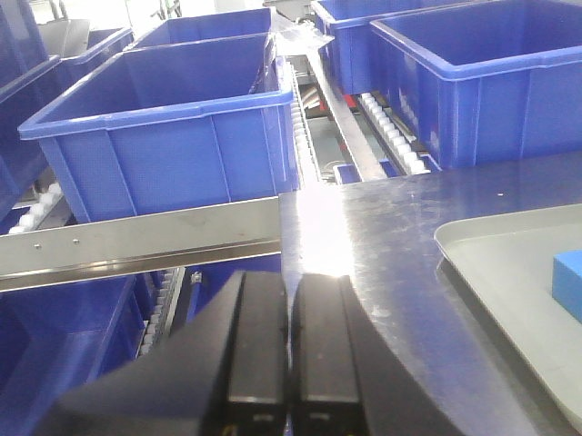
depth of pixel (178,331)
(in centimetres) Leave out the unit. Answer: 8.9
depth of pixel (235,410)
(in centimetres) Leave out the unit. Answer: 7.5
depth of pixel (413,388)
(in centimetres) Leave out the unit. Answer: 7.7
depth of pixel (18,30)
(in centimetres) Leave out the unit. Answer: 86.3
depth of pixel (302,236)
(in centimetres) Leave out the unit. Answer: 48.6
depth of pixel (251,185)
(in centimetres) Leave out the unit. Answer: 62.9
